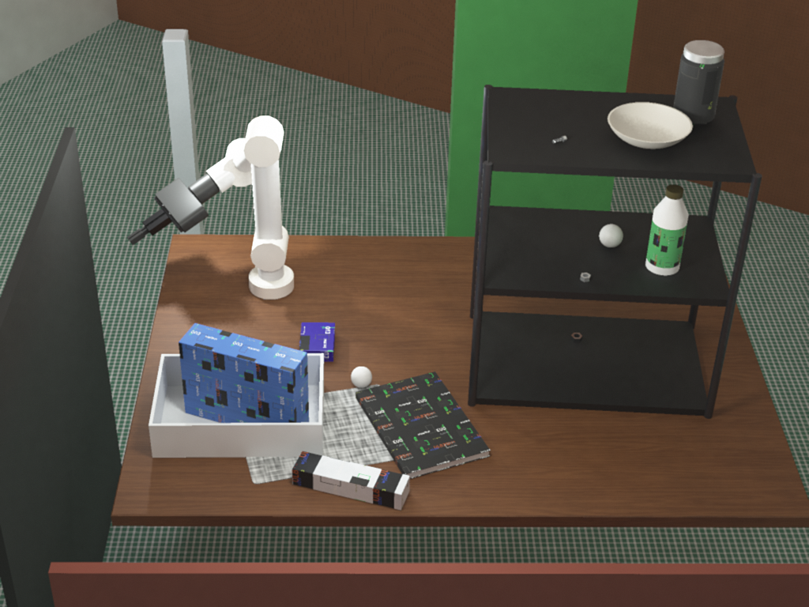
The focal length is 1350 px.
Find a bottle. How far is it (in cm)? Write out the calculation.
Location: (667, 233)
Edge pixels: (651, 227), (685, 232)
Span in pixels = √((685 - 651)² + (232 - 227)²) = 34 px
Actual span ≈ 6.0 cm
Depth = focal length × actual span / span in pixels = 1350 × 6.0 / 34 = 238.2 cm
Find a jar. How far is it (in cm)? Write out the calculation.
Location: (699, 81)
Edge pixels: (691, 121), (706, 41)
Span in pixels = √((706 - 691)² + (121 - 41)²) = 81 px
Actual span ≈ 13.8 cm
Depth = focal length × actual span / span in pixels = 1350 × 13.8 / 81 = 230.0 cm
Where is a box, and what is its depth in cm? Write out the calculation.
Location: (242, 378)
Edge pixels: (182, 373), (307, 373)
Span in pixels = 307 - 182 = 125 px
Actual span ≈ 23.4 cm
Depth = focal length × actual span / span in pixels = 1350 × 23.4 / 125 = 252.7 cm
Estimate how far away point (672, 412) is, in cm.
250.7
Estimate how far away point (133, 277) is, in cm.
407.4
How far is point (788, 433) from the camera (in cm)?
356.2
